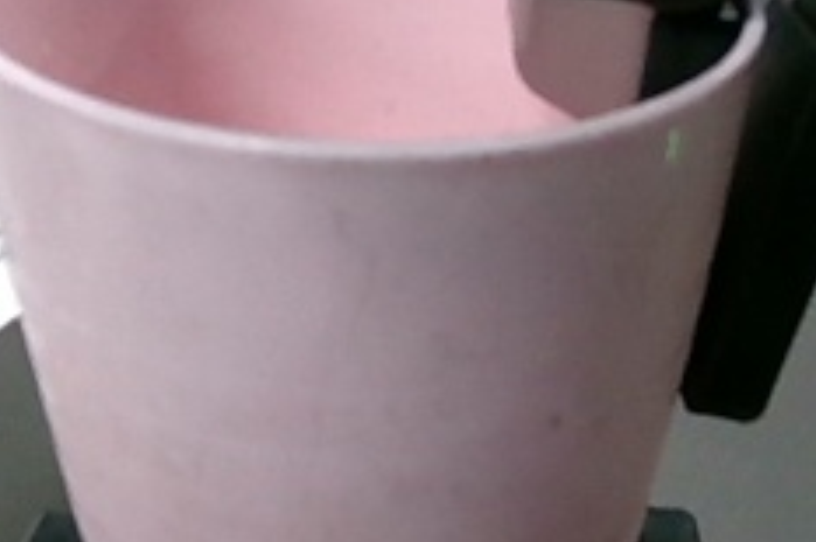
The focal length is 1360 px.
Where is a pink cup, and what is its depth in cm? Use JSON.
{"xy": [362, 302], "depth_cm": 9.5}
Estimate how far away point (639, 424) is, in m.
0.117
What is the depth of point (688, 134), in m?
0.100
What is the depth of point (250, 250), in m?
0.092
